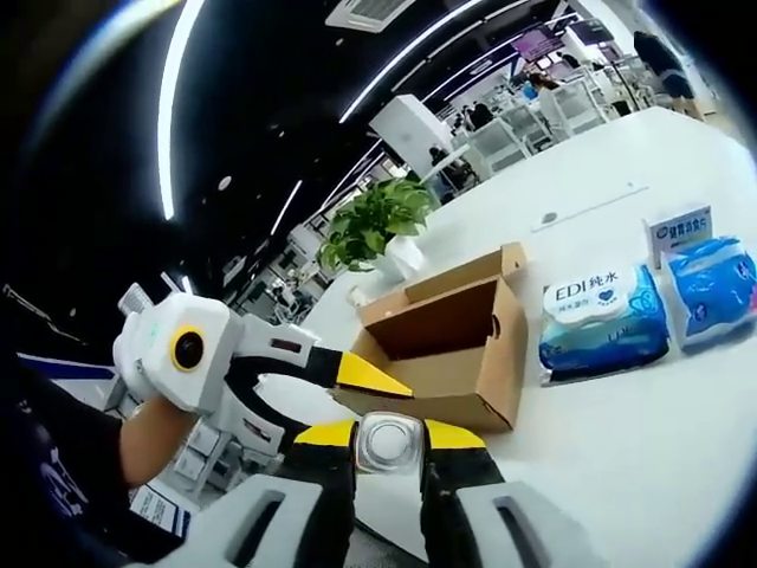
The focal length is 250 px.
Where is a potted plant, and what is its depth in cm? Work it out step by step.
Location: (371, 230)
Opposite edges: (333, 217), (418, 233)
Apparent size = sqrt((418 - 333)**2 + (233 - 217)**2) = 86 px
Real size ~ 24.8 cm
Distance = focal length * real size / apparent size = 250 * 24.8 / 86 = 72.1 cm
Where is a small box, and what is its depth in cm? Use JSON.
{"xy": [447, 336], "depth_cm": 38.5}
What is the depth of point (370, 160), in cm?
537.9
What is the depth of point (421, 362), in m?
0.425
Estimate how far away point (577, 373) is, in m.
0.201
